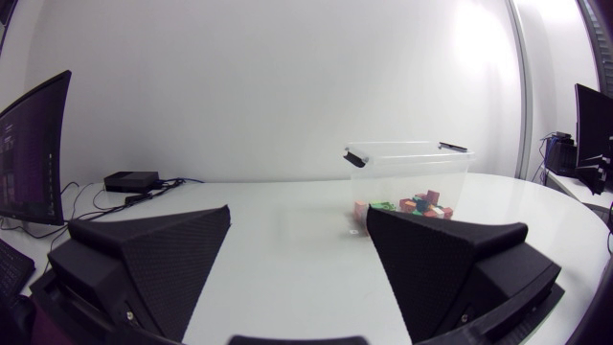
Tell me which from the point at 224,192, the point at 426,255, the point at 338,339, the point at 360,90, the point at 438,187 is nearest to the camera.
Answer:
the point at 426,255

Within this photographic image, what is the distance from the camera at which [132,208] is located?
518 mm

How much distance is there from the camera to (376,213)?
0.312ft

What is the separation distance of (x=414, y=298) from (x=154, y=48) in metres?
1.026

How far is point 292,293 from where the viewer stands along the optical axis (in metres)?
0.272

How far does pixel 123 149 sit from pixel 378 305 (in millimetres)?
1083

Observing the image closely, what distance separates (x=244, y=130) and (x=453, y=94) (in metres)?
0.922

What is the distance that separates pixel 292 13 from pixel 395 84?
480 millimetres

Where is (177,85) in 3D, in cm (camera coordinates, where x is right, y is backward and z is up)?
(-46.8, -72.6, 27.6)

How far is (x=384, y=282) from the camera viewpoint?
27.9 centimetres

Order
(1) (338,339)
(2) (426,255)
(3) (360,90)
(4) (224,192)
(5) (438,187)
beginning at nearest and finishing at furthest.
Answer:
1. (2) (426,255)
2. (1) (338,339)
3. (5) (438,187)
4. (4) (224,192)
5. (3) (360,90)

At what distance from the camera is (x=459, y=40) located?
2.356ft

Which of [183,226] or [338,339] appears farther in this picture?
[338,339]

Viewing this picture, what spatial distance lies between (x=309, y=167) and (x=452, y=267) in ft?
2.532

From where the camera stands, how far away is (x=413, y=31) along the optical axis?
28.06 inches

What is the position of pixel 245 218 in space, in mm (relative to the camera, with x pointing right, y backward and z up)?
(-128, -512, -155)

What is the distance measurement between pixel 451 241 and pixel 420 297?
26mm

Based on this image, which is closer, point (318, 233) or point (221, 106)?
point (318, 233)

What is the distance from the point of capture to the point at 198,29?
2.237ft

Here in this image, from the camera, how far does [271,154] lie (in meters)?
0.799

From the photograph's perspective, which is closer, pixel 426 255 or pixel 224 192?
pixel 426 255

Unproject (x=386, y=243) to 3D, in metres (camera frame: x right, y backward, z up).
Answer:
(0.039, -0.083, -0.038)

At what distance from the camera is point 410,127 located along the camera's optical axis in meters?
0.798
